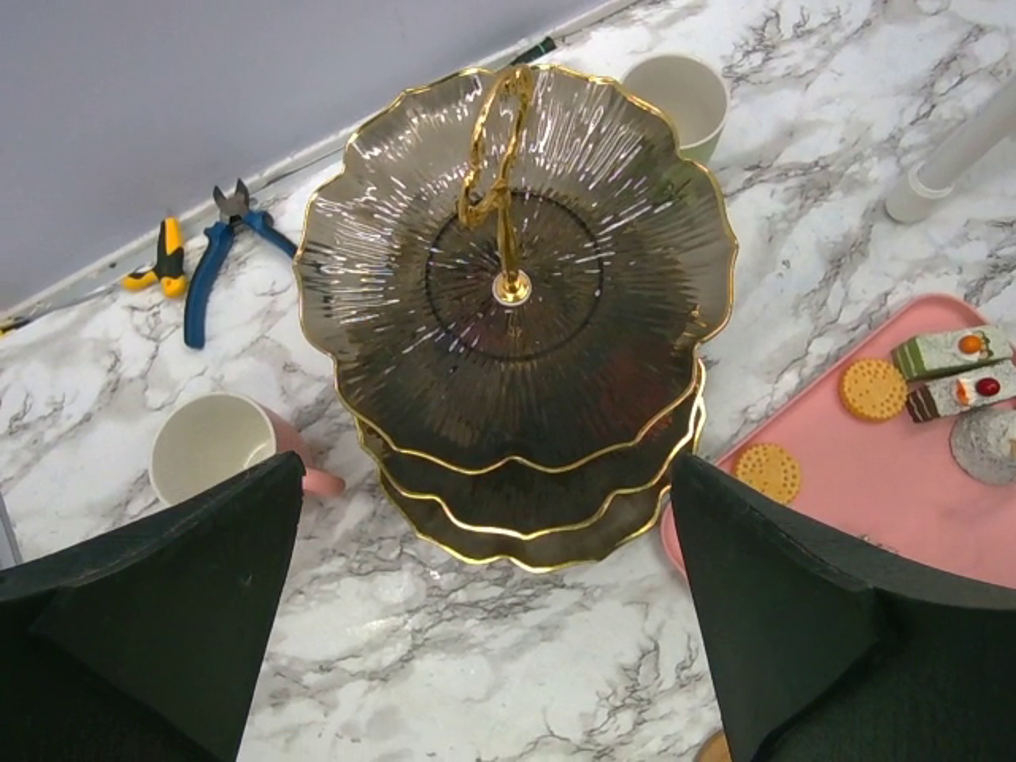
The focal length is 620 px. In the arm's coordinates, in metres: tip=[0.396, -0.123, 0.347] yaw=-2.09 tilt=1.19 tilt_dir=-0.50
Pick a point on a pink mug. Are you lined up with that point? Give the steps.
Pink mug: at (213, 437)
Going straight down, the gripper lands at: (518, 534)
Error right in the picture ~ -0.211 m
Error up in the picture ~ 0.071 m
Picture right, in the arm's axes = (cos(yaw), sin(yaw)) = (cos(-2.09), sin(-2.09)) = (-0.496, -0.868)
Picture up, in the arm's axes = (-sin(yaw), cos(yaw)) = (0.868, -0.496)
Move = error right * picture right + error up * picture up = -0.211 * (-0.496, -0.868) + 0.071 * (0.868, -0.496) = (0.166, 0.148) m
Target = tip + move = (0.396, -0.123) + (0.166, 0.148) = (0.562, 0.025) m
Length of the move = sqrt(0.166**2 + 0.148**2) = 0.222 m
Lined up (within 0.02 m)? 0.222 >= 0.02, so no
